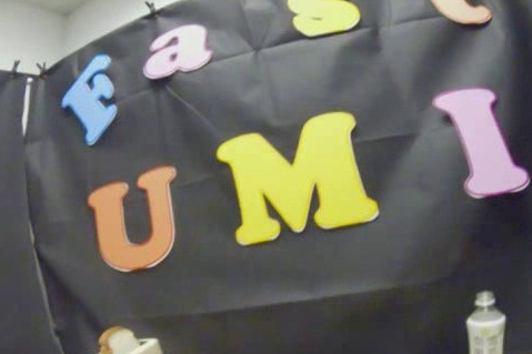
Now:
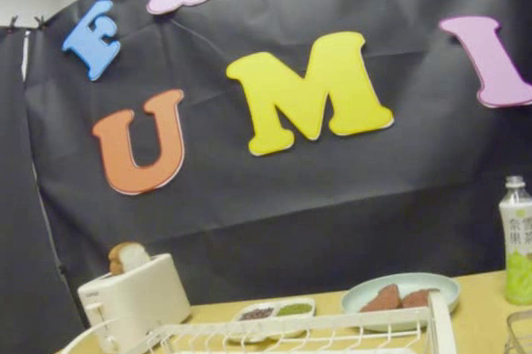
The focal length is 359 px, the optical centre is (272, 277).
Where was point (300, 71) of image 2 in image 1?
[289, 157]
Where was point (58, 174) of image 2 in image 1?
[54, 240]
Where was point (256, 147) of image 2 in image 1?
[242, 236]
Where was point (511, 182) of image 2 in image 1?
[480, 299]
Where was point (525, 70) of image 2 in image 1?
[517, 150]
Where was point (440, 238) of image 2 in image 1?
[416, 332]
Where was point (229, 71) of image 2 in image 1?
[219, 153]
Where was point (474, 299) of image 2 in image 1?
out of view
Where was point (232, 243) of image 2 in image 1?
[217, 326]
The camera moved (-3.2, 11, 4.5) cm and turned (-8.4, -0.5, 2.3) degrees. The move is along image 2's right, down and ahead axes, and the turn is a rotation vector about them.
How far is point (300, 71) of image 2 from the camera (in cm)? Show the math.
Same point in image 1: (289, 157)
Lens distortion: too large to triangulate
Depth ~ 68.5 cm
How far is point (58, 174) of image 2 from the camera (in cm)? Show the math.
Same point in image 1: (54, 240)
Lens distortion: too large to triangulate
Depth ~ 91.0 cm
